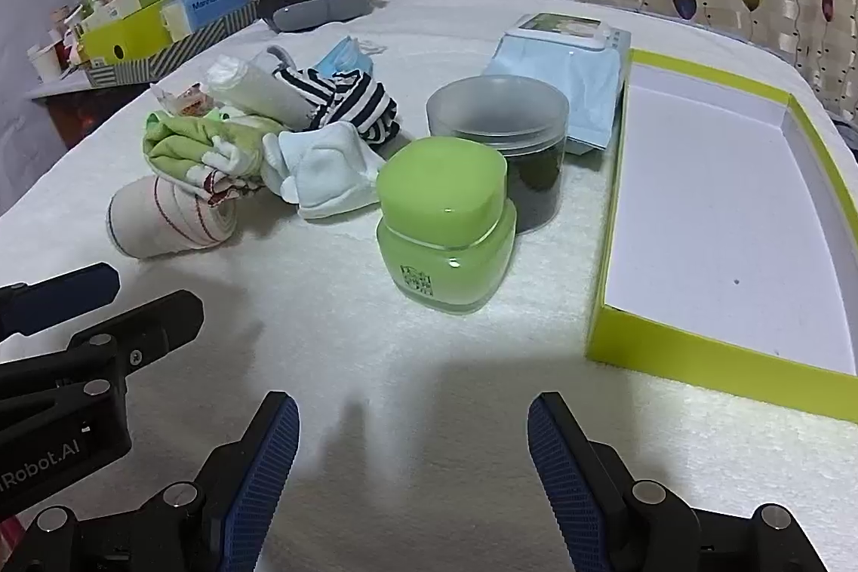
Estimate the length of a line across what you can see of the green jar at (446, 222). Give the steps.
Physical size ≈ 7.3 cm
Edge pixels: (446, 136), (446, 309)
Size in pixels = 309 - 136 = 173 px
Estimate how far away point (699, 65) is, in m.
0.29
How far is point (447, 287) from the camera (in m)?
0.19
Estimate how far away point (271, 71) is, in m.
0.32
